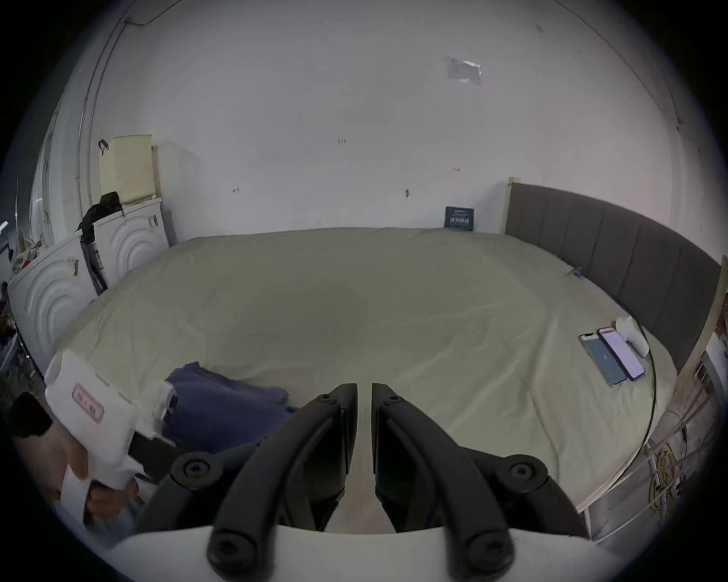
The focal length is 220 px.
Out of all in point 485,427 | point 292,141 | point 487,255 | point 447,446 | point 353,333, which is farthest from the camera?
point 292,141

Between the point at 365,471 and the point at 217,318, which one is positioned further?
the point at 217,318

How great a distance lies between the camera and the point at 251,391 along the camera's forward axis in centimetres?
23.4

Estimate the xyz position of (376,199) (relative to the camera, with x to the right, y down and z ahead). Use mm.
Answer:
(67, -486, 1071)

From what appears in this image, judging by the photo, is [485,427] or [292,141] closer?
[485,427]

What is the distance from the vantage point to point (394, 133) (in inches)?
35.39

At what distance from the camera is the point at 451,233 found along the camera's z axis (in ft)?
3.176

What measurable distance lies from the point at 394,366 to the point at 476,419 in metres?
0.133

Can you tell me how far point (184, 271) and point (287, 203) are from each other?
0.664m

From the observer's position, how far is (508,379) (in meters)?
0.249

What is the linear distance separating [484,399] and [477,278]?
36.5cm

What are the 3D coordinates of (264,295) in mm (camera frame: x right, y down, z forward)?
(-226, 9, 456)

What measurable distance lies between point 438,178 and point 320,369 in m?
1.110

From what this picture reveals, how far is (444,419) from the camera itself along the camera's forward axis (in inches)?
8.40

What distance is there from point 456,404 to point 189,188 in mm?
1676

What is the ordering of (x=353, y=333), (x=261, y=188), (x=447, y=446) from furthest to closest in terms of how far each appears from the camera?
(x=261, y=188) → (x=353, y=333) → (x=447, y=446)

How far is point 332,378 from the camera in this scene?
271 mm

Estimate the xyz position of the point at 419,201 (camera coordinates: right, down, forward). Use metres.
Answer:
(0.298, -0.484, 1.069)

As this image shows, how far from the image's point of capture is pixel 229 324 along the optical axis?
14.13 inches

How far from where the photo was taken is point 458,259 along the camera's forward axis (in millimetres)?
637

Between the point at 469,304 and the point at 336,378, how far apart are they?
12.18 inches

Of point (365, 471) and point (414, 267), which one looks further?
point (414, 267)

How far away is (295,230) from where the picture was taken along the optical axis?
1.099 meters
